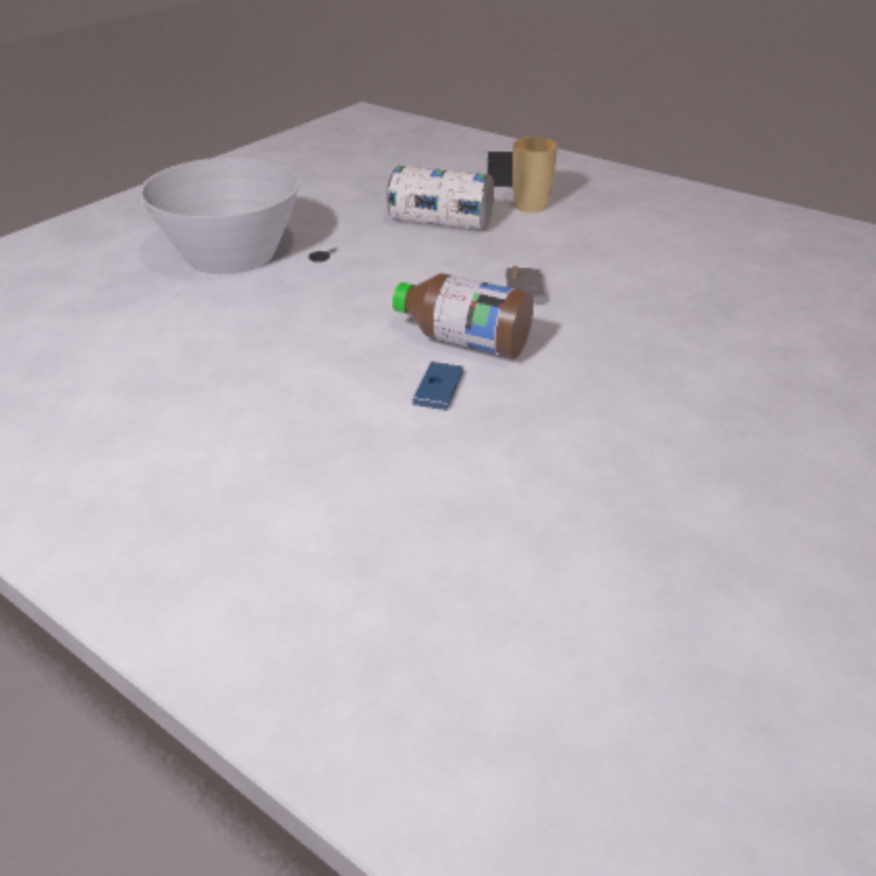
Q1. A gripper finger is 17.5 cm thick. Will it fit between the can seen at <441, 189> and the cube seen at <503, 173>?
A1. No.

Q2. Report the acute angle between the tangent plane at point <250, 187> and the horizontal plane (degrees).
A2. ~66°.

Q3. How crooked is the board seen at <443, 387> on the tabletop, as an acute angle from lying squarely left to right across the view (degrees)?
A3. ~75°.

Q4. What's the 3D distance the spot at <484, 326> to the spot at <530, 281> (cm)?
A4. ~15.9 cm.

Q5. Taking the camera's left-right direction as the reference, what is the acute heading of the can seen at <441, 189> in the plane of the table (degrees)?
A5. ~15°.

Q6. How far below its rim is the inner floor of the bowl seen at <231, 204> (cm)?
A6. ~8.2 cm.

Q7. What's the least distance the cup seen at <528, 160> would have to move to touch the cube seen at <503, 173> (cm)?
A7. ~4.0 cm.

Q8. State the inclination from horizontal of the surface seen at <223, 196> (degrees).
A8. ~65°.

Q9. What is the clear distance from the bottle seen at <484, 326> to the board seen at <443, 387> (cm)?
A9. ~2.7 cm.

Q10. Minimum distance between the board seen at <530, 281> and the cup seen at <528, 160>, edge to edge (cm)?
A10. ~17.1 cm.

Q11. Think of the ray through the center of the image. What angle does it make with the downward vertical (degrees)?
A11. ~51°.

